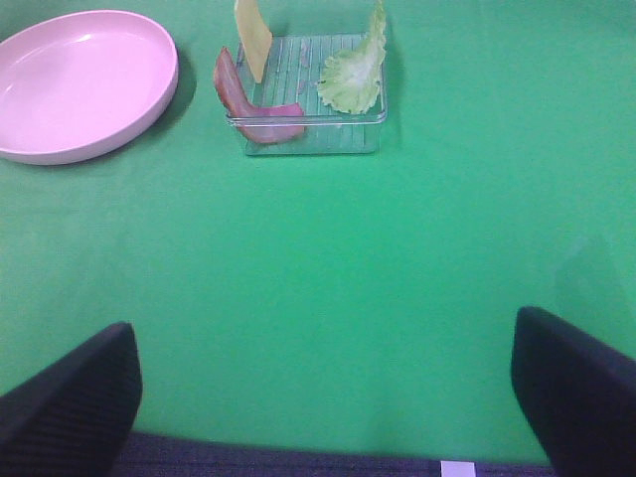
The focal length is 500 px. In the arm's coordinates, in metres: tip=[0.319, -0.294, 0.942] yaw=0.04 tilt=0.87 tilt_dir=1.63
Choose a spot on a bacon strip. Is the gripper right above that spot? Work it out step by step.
Bacon strip: pixel (226, 79)
Spot straight below the gripper: (317, 440)
Error right in the picture ~ -0.072 m
Error up in the picture ~ 0.260 m
Picture right, in the arm's axes = (cos(yaw), sin(yaw)) = (cos(0.04), sin(0.04)) = (0.999, 0.040)
Picture up, in the arm's axes = (-sin(yaw), cos(yaw)) = (-0.040, 0.999)
Move = error right * picture right + error up * picture up = -0.072 * (0.999, 0.040) + 0.260 * (-0.040, 0.999) = (-0.082, 0.257) m
Goal = tip + move = (0.319, -0.294) + (-0.082, 0.257) = (0.237, -0.037) m
Length of the move = sqrt((-0.082)**2 + 0.257**2) = 0.270 m
Lined up (within 0.02 m)? 0.270 >= 0.02, so no
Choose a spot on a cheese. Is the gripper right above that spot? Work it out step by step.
Cheese: pixel (254, 34)
Spot straight below the gripper: (317, 440)
Error right in the picture ~ -0.059 m
Error up in the picture ~ 0.367 m
Picture right, in the arm's axes = (cos(yaw), sin(yaw)) = (cos(0.04), sin(0.04)) = (0.999, 0.040)
Picture up, in the arm's axes = (-sin(yaw), cos(yaw)) = (-0.040, 0.999)
Move = error right * picture right + error up * picture up = -0.059 * (0.999, 0.040) + 0.367 * (-0.040, 0.999) = (-0.074, 0.364) m
Goal = tip + move = (0.319, -0.294) + (-0.074, 0.364) = (0.245, 0.070) m
Length of the move = sqrt((-0.074)**2 + 0.364**2) = 0.371 m
Lined up (within 0.02 m)? 0.371 >= 0.02, so no
